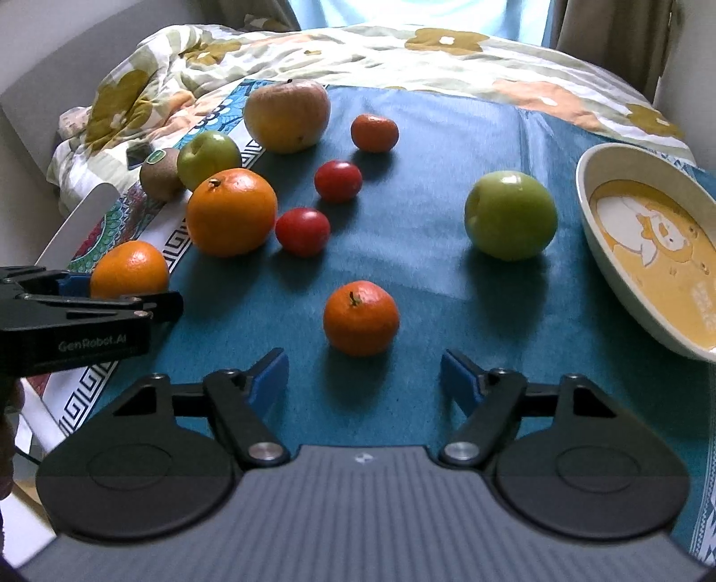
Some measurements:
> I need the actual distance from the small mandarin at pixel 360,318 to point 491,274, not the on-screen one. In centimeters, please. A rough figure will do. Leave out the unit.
9
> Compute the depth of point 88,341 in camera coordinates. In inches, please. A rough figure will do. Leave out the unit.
4
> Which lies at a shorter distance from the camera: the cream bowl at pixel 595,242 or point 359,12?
cream bowl at pixel 595,242
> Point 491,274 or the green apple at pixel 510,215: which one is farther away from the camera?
point 491,274
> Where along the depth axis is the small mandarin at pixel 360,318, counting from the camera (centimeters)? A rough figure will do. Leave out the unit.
15
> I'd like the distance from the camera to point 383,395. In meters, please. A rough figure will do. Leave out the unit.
0.15
